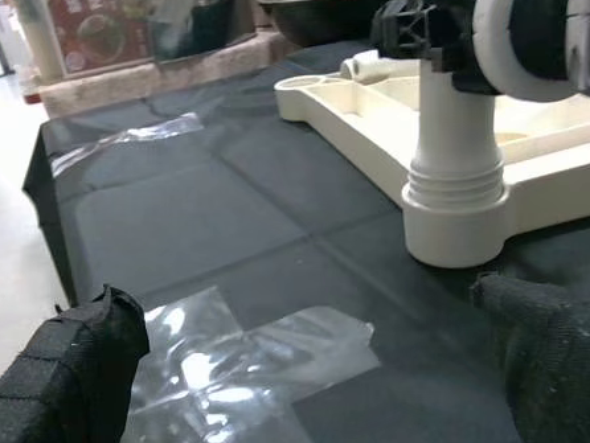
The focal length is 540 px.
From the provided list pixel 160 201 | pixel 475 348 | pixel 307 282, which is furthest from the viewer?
pixel 160 201

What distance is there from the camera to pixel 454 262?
0.279 m

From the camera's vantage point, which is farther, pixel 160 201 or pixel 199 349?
pixel 160 201

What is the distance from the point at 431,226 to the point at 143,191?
263mm

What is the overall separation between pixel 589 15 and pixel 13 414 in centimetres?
17.7

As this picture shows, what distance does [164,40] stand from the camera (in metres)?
1.075

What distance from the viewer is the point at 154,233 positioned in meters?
0.378

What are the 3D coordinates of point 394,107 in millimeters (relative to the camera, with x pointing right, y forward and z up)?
(83, 461, 94)

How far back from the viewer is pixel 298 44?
39.78 inches

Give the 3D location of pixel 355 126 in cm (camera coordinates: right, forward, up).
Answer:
(4.4, 40.3, 6.9)

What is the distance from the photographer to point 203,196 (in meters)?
0.423

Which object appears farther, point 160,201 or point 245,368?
point 160,201

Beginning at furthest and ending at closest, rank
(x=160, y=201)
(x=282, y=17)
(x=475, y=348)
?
(x=282, y=17) → (x=160, y=201) → (x=475, y=348)

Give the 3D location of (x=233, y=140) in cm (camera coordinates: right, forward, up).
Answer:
(-6.0, 53.1, 7.8)

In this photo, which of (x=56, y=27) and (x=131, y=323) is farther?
(x=56, y=27)

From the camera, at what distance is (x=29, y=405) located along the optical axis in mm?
63

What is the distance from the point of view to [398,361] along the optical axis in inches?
9.00

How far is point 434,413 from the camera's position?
7.89 inches

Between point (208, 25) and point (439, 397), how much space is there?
1.049 metres

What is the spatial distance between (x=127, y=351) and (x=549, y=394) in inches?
2.64

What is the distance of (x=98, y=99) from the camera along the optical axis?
104.6 cm

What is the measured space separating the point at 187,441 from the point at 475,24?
19.0cm
